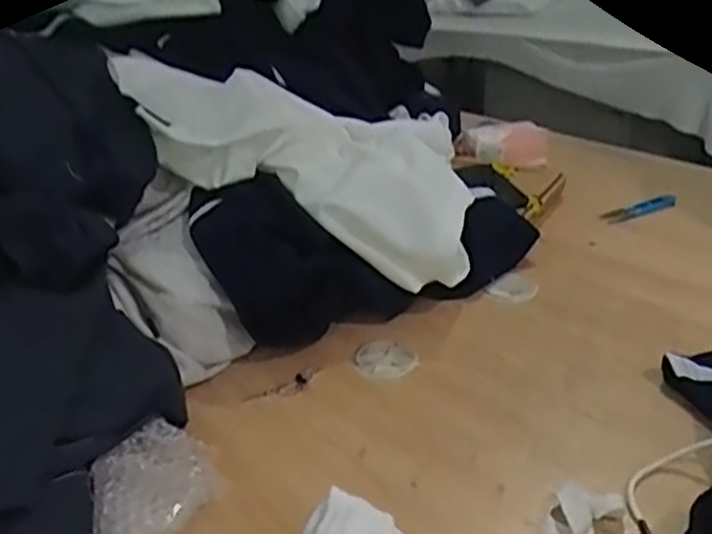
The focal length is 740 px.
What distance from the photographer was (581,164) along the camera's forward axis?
3.726 ft

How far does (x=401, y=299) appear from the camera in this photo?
2.652 feet

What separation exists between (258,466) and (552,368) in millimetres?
301

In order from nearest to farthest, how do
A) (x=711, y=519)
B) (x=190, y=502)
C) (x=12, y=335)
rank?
(x=711, y=519) < (x=190, y=502) < (x=12, y=335)

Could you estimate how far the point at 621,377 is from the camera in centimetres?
70.3

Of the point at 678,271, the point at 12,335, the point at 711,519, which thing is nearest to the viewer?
the point at 711,519

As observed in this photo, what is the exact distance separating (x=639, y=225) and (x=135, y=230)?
25.21 inches

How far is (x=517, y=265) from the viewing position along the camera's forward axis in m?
0.896

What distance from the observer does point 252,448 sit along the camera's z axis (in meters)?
0.629

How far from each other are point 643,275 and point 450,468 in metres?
0.390

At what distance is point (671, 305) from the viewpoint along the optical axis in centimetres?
80.1

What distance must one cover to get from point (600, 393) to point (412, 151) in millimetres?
311

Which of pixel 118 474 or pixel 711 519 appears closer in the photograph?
pixel 711 519

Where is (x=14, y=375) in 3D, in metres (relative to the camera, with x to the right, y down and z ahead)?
(-0.333, 0.106, 0.723)

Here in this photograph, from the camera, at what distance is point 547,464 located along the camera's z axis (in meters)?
0.618

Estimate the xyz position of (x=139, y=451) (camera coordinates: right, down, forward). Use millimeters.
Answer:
(-173, 147, 591)

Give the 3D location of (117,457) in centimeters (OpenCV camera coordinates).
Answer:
(-18.7, 15.0, 58.0)

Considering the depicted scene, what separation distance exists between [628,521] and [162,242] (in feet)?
1.671

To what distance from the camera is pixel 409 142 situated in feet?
2.628

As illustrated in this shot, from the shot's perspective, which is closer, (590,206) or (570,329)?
(570,329)

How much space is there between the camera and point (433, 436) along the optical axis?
0.651 metres

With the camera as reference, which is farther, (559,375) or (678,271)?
(678,271)

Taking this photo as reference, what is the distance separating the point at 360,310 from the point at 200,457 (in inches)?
10.33
